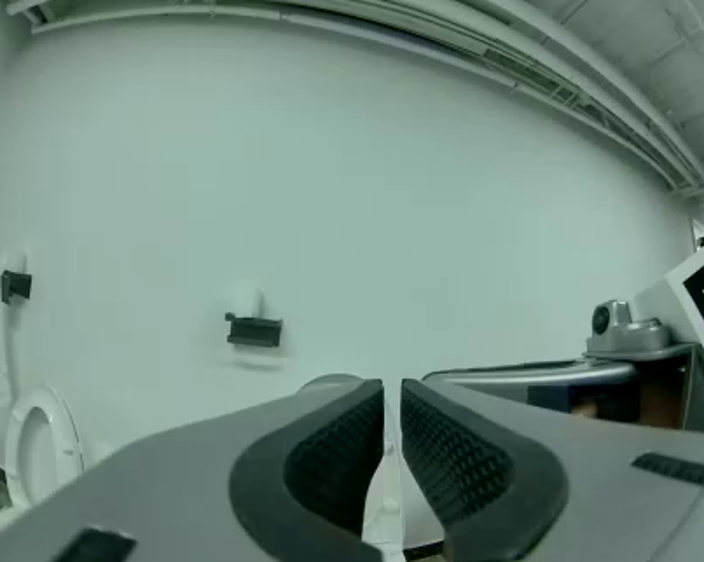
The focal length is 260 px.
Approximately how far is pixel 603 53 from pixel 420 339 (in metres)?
2.005

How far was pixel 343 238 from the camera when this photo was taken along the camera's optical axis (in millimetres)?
989

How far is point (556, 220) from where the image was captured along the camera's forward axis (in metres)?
1.181

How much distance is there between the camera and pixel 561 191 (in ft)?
3.959

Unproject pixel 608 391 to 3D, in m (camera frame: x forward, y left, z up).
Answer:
(0.085, -0.114, -0.056)

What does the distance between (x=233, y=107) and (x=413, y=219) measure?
0.906 metres

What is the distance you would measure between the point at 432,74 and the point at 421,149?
1.729 feet

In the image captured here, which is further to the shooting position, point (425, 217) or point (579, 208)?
point (579, 208)

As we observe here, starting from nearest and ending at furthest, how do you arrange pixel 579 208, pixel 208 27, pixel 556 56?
1. pixel 556 56
2. pixel 208 27
3. pixel 579 208

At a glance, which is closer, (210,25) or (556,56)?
(556,56)

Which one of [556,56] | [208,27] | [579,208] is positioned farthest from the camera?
[579,208]

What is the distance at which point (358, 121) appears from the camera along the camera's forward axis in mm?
1029

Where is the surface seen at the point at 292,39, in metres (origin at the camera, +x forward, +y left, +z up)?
(1.003, 0.339, 1.191)

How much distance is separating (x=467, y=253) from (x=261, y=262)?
2.748ft

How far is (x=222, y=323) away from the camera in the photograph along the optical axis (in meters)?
0.902

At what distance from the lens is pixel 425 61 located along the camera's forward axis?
1.119m

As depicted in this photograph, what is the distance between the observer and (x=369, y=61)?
1.061 m

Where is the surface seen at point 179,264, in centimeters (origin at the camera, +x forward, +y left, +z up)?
(88.5, 62.5, 4.7)

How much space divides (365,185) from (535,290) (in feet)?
3.167

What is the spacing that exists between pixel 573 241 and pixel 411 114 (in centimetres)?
117.1

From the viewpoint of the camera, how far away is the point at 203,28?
3.048 feet

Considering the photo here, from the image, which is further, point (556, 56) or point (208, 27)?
point (208, 27)

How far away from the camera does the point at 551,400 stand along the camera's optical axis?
0.316 feet
